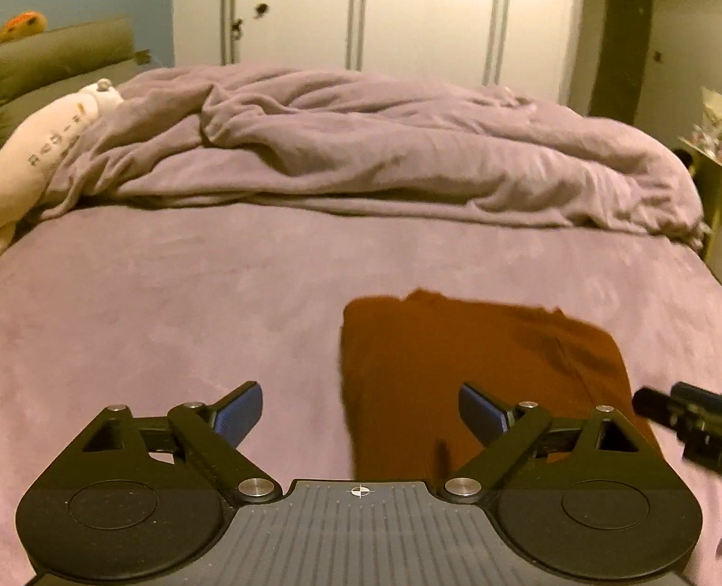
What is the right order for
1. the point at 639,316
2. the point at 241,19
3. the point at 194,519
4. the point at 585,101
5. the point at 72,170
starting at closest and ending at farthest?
the point at 194,519 → the point at 639,316 → the point at 72,170 → the point at 241,19 → the point at 585,101

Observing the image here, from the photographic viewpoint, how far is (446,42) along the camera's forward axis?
159.7cm

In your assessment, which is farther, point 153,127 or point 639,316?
point 153,127

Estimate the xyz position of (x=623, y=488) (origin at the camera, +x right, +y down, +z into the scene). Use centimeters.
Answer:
(5.4, 4.0, 4.8)

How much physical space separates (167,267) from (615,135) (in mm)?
863

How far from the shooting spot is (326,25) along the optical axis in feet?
5.28

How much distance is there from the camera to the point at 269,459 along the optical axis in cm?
22.0

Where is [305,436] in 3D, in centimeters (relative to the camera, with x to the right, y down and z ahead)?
(-4.0, 10.4, 23.8)

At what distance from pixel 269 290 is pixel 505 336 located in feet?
0.78

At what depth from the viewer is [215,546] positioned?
42 mm

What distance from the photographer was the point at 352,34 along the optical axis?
5.376 ft

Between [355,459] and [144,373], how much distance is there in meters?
0.20

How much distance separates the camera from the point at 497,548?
0.04m

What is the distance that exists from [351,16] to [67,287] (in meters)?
2.03

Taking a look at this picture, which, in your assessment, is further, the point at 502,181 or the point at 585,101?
the point at 585,101

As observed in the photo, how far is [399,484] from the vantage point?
0.06 m

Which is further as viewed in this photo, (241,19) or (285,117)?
(241,19)

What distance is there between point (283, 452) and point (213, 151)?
0.52 metres

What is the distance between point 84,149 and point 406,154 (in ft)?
2.05

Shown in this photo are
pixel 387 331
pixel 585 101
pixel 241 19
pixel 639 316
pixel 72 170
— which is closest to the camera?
pixel 387 331

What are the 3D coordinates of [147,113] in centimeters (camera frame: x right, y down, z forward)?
(-39.7, -33.7, 50.2)

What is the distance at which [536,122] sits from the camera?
0.61 m

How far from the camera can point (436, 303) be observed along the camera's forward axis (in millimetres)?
310
